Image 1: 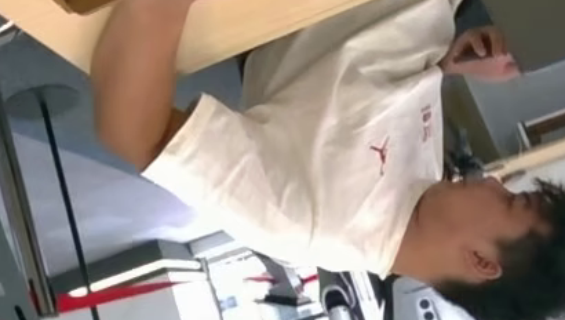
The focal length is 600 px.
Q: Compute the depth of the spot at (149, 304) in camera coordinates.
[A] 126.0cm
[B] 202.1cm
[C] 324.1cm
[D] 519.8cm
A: D
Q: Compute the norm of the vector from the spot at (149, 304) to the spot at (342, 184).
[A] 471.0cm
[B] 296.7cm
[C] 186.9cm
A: A
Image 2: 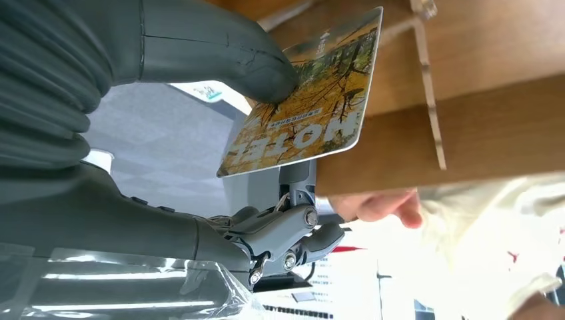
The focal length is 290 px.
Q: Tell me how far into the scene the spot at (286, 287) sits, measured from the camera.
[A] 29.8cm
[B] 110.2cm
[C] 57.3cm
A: B
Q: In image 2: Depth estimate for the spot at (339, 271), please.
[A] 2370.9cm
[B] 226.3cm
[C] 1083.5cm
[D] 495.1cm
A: D
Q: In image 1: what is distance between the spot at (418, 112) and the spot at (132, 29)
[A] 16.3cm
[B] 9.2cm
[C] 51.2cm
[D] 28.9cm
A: C
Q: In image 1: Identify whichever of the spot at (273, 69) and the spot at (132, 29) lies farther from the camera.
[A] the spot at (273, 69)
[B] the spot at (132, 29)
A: A
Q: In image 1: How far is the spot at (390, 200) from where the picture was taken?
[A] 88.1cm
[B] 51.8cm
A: A
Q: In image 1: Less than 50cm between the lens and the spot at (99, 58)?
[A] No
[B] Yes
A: A
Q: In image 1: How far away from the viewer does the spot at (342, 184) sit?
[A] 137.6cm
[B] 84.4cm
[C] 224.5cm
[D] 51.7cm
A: B
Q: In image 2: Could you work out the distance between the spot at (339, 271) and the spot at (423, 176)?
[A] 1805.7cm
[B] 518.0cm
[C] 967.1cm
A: B
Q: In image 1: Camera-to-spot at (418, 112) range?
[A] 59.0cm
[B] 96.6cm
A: B
